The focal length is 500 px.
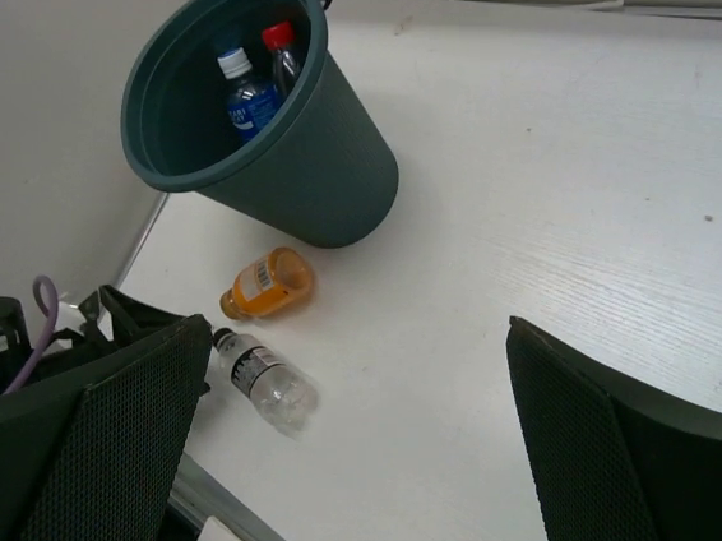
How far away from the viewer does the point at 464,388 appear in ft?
1.660

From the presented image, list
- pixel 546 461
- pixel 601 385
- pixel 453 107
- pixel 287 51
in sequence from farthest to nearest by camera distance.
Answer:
pixel 453 107, pixel 287 51, pixel 546 461, pixel 601 385

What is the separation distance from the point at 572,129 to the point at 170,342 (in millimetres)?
531

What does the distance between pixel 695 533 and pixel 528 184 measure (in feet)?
1.703

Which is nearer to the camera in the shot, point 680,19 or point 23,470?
point 23,470

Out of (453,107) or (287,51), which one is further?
(453,107)

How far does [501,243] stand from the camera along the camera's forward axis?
0.537 meters

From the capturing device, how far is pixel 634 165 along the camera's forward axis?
1.637 feet

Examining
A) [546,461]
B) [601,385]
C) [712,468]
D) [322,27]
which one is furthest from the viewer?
[322,27]

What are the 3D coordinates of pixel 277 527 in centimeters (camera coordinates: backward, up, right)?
(-54.9, -28.3, -9.2)

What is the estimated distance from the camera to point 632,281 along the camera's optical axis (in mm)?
467

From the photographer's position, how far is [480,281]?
53.5 centimetres

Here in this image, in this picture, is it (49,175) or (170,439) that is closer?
(170,439)

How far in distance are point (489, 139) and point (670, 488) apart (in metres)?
0.561

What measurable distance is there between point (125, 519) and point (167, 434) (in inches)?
0.90

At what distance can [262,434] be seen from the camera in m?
0.595

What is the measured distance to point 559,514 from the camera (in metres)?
0.105

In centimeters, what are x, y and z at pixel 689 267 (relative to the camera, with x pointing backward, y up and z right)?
(-44.8, 0.3, 30.4)

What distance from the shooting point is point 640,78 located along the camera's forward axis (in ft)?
1.718

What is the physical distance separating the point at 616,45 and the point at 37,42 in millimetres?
731

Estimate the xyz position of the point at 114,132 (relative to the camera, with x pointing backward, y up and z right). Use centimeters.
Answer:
(-79.4, 21.8, -38.8)

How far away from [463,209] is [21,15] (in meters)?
0.617

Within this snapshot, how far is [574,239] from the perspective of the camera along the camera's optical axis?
1.653ft
